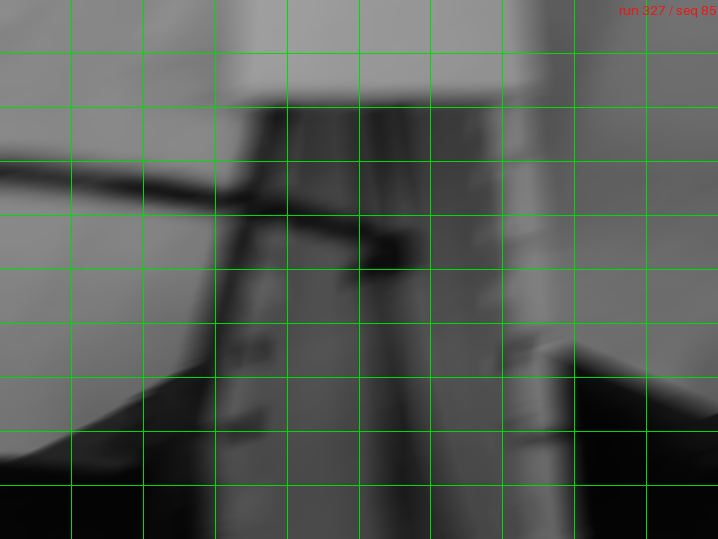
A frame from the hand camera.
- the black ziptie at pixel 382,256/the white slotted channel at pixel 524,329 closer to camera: the white slotted channel
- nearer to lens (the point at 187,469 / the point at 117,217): the point at 187,469
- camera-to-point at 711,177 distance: 0.124 m
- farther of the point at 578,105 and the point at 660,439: the point at 578,105
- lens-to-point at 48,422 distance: 0.114 m
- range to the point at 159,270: 0.124 m
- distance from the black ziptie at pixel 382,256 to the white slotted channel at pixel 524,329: 0.036 m
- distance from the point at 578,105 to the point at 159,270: 0.119 m
